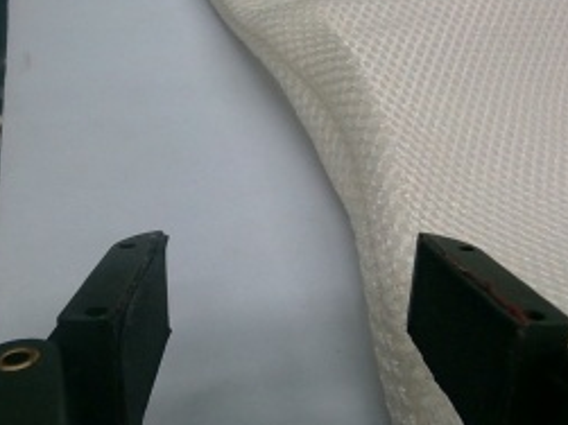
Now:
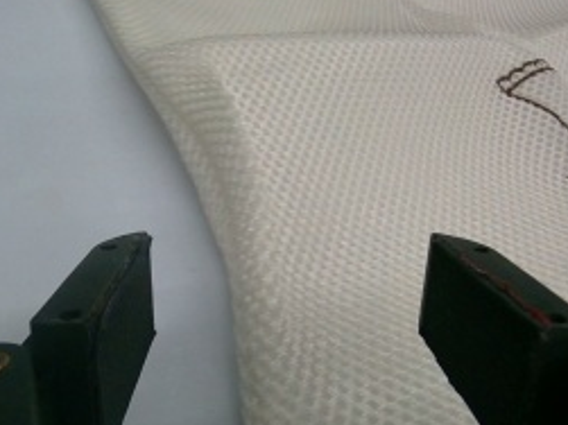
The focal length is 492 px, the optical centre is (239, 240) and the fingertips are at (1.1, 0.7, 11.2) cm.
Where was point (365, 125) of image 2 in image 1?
[485, 80]
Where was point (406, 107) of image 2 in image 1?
[527, 62]
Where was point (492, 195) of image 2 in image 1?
out of view
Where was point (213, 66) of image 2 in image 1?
[329, 23]
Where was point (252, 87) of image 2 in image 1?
[368, 41]
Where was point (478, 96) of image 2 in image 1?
out of view
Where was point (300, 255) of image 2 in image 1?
[425, 204]
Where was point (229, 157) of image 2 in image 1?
[350, 108]
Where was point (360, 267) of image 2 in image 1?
[488, 219]
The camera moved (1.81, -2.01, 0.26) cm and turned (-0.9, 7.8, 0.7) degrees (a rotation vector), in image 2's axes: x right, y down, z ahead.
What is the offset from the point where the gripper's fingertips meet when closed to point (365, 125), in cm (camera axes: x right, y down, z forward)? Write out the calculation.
Match in image 1: (485, 80)
Lens distortion: small
With the camera's turn undone = (485, 80) rotated by (0.9, -7.8, -0.7) degrees = (405, 78)
Parallax in y = 78 − 125 = -47 px
Pixels from centre = 78 − 240 = -162 px
Depth = (focal length × move down − pixels from centre × move ahead) ÷ parallax = (492 × (-2.01) − (-162) × 0.26) ÷ (-47) = (-988.92 − (-42.12)) ÷ (-47) = -946.8 ÷ (-47) = 20.1 cm
Right of the camera = (x − centre x) × depth ÷ focal length = (365 − 239) × 20.1 ÷ 492 = 5.1 cm
Down from the camera = (y − centre y) × depth ÷ focal length = (125 − 240) × 20.1 ÷ 492 = -4.7 cm
From the fingertips = (right, down, depth) − fingertips = (5.1, -4.7, 20.1) − (1.1, 0.7, 11.2) = (4.0, -5.4, 8.9) cm
Between the fingers? no
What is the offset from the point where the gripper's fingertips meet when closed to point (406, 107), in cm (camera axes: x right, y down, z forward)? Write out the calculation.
Match in image 1: (527, 62)
Lens distortion: small
With the camera's turn undone = (527, 62) rotated by (0.9, -7.8, -0.7) degrees = (442, 62)
Parallax in y = 62 − 107 = -45 px
Pixels from centre = 62 − 240 = -178 px
Depth = (focal length × move down − pixels from centre × move ahead) ÷ parallax = (492 × (-2.01) − (-178) × 0.26) ÷ (-45) = (-988.92 − (-46.28)) ÷ (-45) = -942.64 ÷ (-45) = 20.9 cm
Right of the camera = (x − centre x) × depth ÷ focal length = (406 − 239) × 20.9 ÷ 492 = 7.1 cm
Down from the camera = (y − centre y) × depth ÷ focal length = (107 − 240) × 20.9 ÷ 492 = -5.6 cm
From the fingertips = (right, down, depth) − fingertips = (7.1, -5.6, 20.9) − (1.1, 0.7, 11.2) = (6.0, -6.3, 9.7) cm
Between the fingers? no
